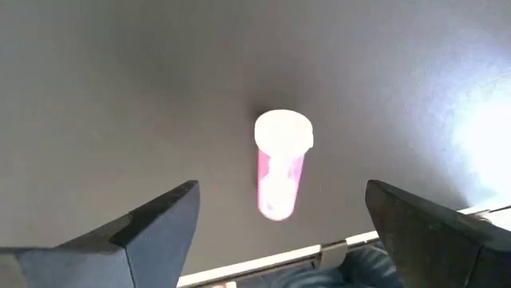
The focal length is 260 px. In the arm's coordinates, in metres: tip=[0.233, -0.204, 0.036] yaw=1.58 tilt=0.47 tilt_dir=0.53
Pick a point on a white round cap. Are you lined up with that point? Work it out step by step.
White round cap: pixel (284, 138)
Spot straight below the gripper: (268, 158)
Error right in the picture ≈ 0.009 m
Error up in the picture ≈ 0.006 m
Picture right, in the arm's axes = (cos(yaw), sin(yaw)) = (cos(1.58), sin(1.58)) = (-0.009, 1.000)
Picture up, in the arm's axes = (-sin(yaw), cos(yaw)) = (-1.000, -0.009)
Move = error right × picture right + error up × picture up = 0.009 × (-0.009, 1.000) + 0.006 × (-1.000, -0.009) = (-0.006, 0.009) m
New position = tip + move = (0.233, -0.204) + (-0.006, 0.009) = (0.227, -0.195) m
Length of the move = √((-0.006)² + 0.009²) = 0.011 m
Lined up (within 0.02 m)? 0.011 < 0.02, so yes
